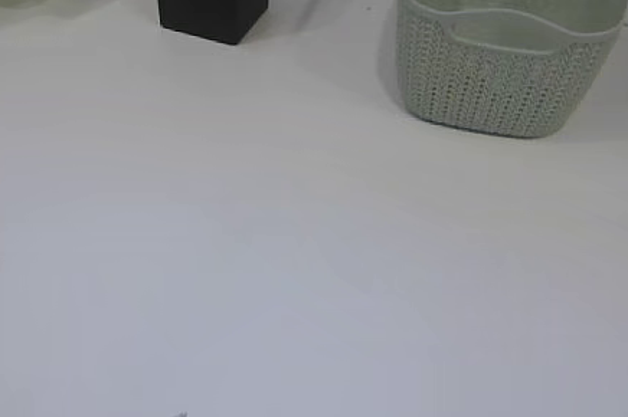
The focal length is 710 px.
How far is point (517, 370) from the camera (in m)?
0.396
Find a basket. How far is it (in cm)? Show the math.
Pixel: (509, 62)
Endpoints: (396, 68), (601, 68)
Span in pixels = 601 − 396 = 205 px
Real span ≈ 13.7 cm
Distance = focal length × real span ÷ span in pixels = 710 × 13.7 ÷ 205 = 47.4 cm
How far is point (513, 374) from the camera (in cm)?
39.4
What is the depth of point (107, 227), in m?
0.456
